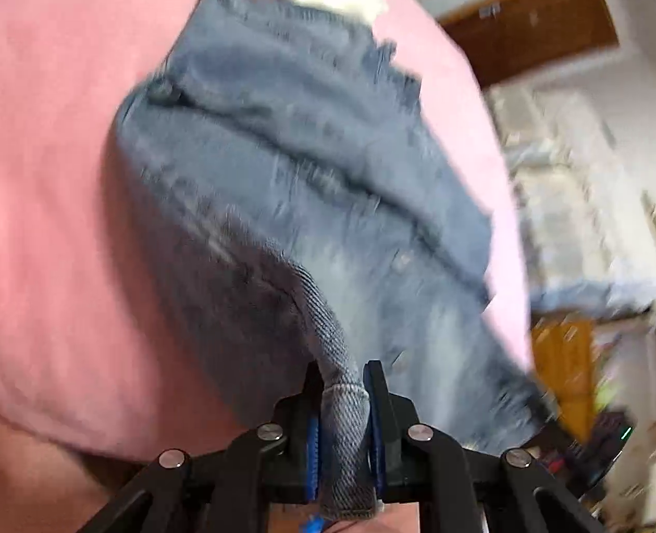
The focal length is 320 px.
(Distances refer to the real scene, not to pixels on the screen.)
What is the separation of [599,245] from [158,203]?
1659 mm

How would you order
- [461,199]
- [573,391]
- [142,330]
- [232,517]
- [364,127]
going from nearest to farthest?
[232,517]
[142,330]
[364,127]
[461,199]
[573,391]

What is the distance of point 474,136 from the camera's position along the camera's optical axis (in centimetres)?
84.5

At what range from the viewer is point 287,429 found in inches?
3.04

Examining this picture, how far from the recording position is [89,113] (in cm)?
15.2

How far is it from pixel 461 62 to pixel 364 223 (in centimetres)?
150.5

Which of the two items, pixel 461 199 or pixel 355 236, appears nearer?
pixel 355 236

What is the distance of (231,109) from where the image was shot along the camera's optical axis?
235mm

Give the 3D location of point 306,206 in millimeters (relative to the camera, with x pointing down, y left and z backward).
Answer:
(-52, 19, -278)

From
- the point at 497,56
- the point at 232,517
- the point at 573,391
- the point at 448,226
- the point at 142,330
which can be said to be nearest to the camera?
the point at 232,517

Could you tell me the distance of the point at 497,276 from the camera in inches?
24.98

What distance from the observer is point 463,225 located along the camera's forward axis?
21.39 inches

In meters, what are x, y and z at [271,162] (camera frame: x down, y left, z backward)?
(-0.089, 0.048, -0.260)

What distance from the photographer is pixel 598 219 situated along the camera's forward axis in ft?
3.779

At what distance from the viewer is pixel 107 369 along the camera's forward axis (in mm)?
139

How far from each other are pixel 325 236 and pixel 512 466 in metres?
0.244

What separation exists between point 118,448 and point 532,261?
60.82 inches

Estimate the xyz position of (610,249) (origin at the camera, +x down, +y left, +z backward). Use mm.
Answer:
(-115, -1330, -1082)

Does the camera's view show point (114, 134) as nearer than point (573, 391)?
Yes

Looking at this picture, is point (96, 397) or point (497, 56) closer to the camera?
point (96, 397)

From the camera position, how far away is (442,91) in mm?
755

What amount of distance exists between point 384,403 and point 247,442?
0.134 ft

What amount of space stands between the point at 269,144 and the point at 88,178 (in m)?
0.157
